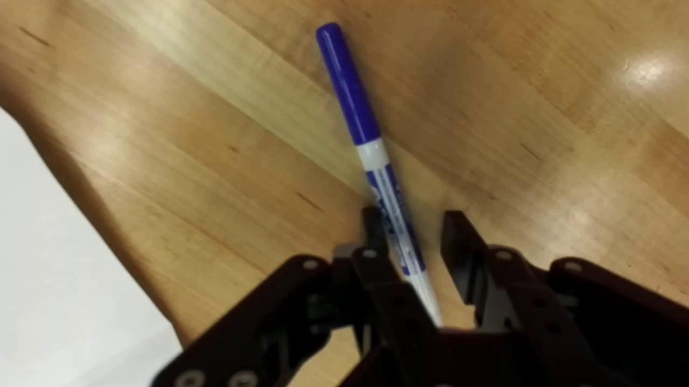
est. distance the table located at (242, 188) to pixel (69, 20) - 8.9 cm
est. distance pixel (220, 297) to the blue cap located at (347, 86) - 10.3 cm
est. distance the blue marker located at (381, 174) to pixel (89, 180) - 11.7 cm
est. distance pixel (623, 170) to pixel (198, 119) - 18.4 cm
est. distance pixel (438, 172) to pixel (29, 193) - 16.4 cm
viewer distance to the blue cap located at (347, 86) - 15.2 cm
